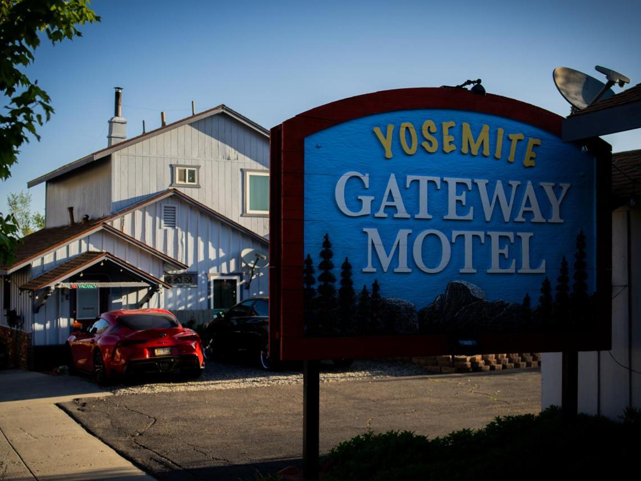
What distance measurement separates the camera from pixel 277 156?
6.01m

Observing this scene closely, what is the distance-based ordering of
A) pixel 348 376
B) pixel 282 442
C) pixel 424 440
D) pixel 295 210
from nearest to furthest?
1. pixel 295 210
2. pixel 424 440
3. pixel 282 442
4. pixel 348 376

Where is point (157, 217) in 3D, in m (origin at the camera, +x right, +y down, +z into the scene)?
(-4.84, -0.70, 22.65)

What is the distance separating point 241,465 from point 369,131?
4366mm

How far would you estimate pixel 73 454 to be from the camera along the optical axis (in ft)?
30.5

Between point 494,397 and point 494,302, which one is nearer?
point 494,302

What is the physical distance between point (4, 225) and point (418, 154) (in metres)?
3.39

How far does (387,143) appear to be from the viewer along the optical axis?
618cm

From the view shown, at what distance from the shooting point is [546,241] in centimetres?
666

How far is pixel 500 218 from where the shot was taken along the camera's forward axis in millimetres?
6517

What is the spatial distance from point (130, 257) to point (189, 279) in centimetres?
232

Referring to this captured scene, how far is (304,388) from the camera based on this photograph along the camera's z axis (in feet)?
20.3

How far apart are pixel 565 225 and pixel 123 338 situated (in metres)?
10.8

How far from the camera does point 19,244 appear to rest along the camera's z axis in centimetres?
658

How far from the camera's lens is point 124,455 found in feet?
30.0

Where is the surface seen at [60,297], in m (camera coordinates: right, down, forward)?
(-6.81, 1.49, 19.97)

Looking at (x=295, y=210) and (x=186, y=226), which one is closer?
(x=295, y=210)

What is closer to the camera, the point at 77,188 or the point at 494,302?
the point at 494,302

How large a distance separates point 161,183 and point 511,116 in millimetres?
19733

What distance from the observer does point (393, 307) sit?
242 inches

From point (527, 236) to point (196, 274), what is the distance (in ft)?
57.3

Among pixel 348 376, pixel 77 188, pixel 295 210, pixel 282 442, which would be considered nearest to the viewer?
pixel 295 210

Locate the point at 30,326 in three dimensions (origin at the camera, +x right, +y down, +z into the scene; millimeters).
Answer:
(-7459, 2222, 19577)
